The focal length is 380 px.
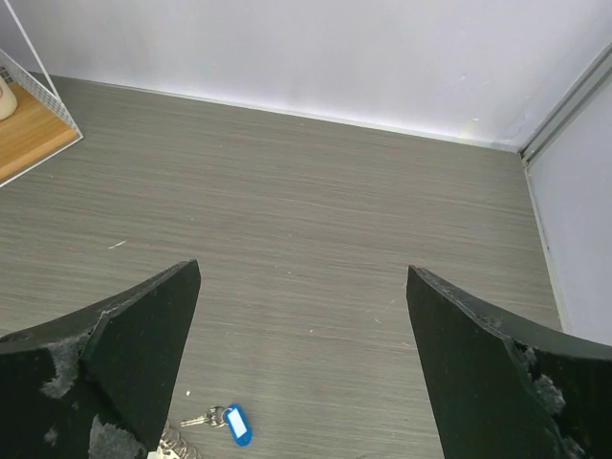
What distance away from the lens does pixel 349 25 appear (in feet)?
1.924

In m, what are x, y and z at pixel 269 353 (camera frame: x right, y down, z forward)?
(-0.050, 0.162, 0.488)

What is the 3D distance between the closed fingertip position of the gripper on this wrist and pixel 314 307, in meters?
0.389

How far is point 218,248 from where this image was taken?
22.01 inches

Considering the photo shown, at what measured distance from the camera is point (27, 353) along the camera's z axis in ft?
0.197

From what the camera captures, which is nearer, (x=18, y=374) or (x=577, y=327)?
(x=18, y=374)

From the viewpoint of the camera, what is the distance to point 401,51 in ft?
2.018

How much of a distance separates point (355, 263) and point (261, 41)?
15.72 inches

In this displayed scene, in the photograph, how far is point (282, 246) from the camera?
1.879 ft

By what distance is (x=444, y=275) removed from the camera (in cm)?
57.6

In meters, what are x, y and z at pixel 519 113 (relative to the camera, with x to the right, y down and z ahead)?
(0.397, -0.216, 0.693)

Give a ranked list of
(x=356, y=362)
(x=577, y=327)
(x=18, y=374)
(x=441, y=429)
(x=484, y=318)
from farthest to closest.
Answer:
(x=577, y=327)
(x=356, y=362)
(x=441, y=429)
(x=484, y=318)
(x=18, y=374)

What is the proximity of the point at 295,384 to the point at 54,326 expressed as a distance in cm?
42.6

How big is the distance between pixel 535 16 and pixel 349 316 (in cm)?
52.0

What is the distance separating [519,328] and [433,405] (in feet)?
0.163

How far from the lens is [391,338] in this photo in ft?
1.691

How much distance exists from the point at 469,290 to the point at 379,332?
16.4 centimetres

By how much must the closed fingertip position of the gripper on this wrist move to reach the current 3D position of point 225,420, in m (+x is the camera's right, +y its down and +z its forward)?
(-0.095, 0.208, 0.291)

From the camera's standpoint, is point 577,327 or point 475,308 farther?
point 577,327

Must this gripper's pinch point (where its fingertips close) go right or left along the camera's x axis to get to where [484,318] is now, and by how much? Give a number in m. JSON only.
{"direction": "right", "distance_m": 0.046}

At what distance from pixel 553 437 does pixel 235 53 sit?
2.283 feet

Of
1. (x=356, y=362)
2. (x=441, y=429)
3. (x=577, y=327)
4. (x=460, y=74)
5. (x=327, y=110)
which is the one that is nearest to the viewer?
(x=441, y=429)

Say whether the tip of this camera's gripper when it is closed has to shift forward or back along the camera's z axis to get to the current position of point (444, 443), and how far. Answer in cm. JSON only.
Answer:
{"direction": "back", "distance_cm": 3.9}

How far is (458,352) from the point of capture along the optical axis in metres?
0.100

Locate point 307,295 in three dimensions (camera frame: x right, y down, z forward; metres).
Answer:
(0.000, 0.094, 0.536)

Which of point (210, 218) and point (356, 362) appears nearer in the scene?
point (356, 362)

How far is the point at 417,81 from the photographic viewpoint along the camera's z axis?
0.660 metres
